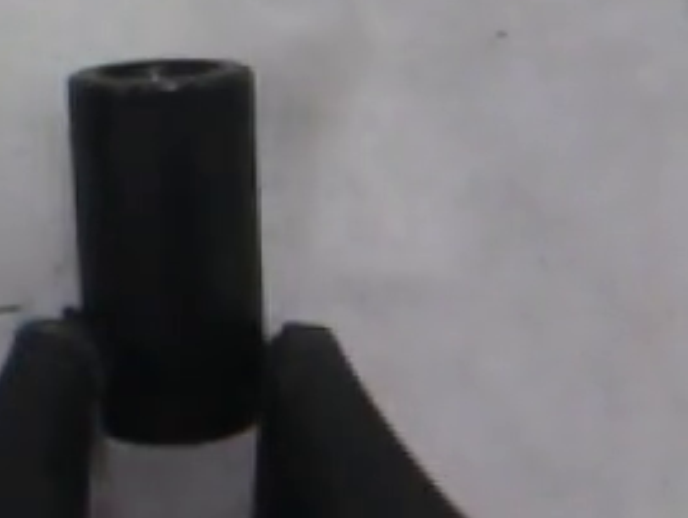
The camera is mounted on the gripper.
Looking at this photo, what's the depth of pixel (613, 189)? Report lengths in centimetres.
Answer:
14.7 cm
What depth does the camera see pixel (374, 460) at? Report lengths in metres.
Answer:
0.092 m
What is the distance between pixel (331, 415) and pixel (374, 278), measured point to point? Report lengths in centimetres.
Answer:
4.5 cm
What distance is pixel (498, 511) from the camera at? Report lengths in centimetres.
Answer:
15.3 cm
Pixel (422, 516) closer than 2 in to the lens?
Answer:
No
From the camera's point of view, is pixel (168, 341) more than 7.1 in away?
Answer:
No
